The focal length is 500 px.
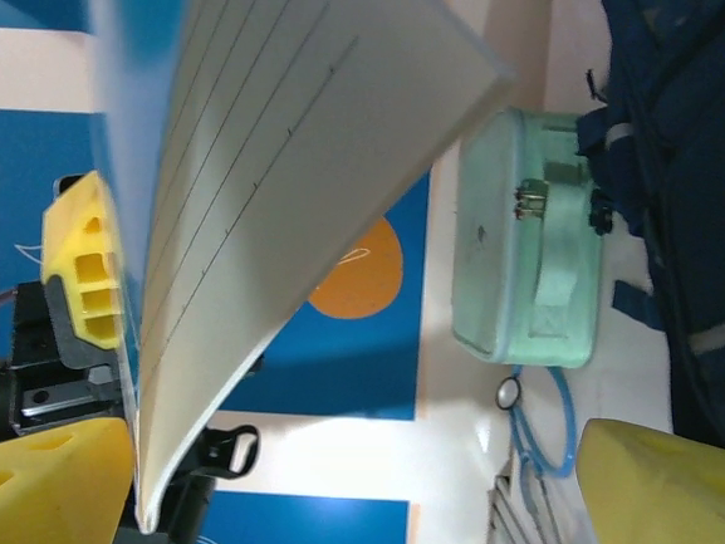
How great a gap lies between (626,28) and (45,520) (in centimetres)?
38.8

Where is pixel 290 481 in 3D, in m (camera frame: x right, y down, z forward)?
(-0.105, 0.306, 0.715)

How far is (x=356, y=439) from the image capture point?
712 millimetres

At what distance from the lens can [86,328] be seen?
0.177 metres

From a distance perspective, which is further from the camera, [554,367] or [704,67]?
[554,367]

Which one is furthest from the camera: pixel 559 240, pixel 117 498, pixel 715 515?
pixel 559 240

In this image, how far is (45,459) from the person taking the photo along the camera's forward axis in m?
0.073

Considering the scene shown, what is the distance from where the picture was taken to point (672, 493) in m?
0.069

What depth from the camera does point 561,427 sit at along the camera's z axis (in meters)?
0.522

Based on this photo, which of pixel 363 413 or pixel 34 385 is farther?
pixel 363 413

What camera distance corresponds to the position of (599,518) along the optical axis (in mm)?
88

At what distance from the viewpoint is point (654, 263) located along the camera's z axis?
291mm

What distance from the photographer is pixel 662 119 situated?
0.922 feet

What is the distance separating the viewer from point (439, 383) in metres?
0.708

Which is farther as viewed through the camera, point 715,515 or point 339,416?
point 339,416

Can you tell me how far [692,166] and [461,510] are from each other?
2.075 ft

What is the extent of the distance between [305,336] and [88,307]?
52.7cm

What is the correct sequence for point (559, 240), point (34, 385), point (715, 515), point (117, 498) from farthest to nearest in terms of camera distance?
point (559, 240) > point (34, 385) > point (117, 498) > point (715, 515)

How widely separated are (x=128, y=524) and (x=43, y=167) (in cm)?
58.7

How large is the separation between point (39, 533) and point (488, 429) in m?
0.714

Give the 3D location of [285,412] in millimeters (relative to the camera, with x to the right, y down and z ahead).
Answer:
(-110, 202, 705)

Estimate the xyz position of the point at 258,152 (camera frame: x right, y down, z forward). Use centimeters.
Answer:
(-1.6, -1.9, 7.7)

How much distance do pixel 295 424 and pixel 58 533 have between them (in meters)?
0.662
